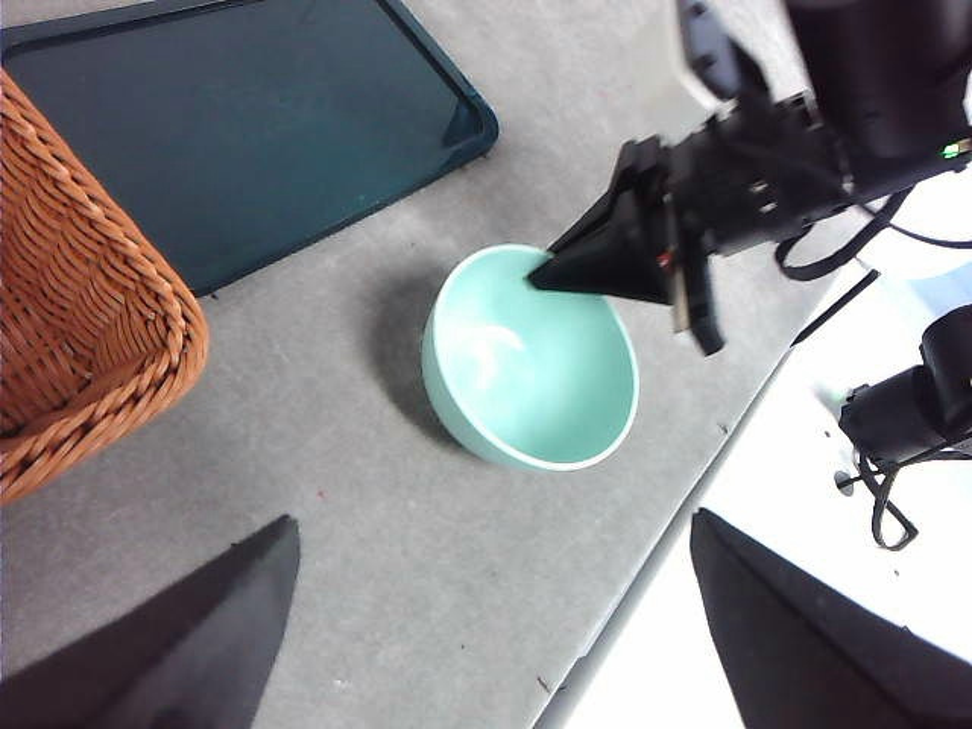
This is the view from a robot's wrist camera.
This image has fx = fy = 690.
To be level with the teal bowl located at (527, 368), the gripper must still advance 0.27 m.
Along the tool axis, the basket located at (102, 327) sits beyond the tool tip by 0.16 m.
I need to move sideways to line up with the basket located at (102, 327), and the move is 0.16 m to the left.
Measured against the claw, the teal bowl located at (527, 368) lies right.
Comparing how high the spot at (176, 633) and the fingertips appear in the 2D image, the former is lower.
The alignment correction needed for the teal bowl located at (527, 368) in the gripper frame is 0.02 m to the right and 0.07 m down.
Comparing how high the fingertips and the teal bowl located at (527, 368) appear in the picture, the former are lower.
